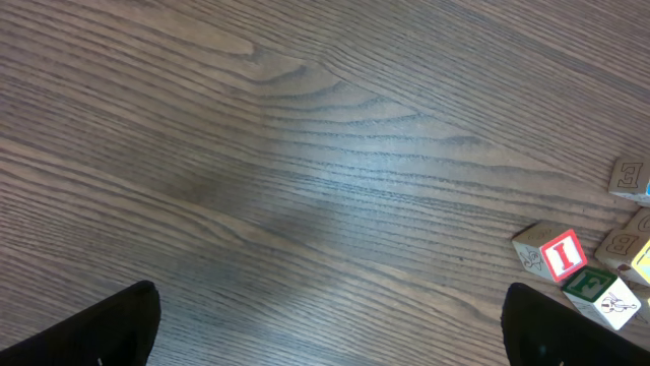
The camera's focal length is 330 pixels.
Side offset from my fingertips to the pale wooden block at pixel x=546, y=244?
6.3 inches to the right
What's the range from the camera to the pale wooden block at pixel x=546, y=244?
9.3 inches
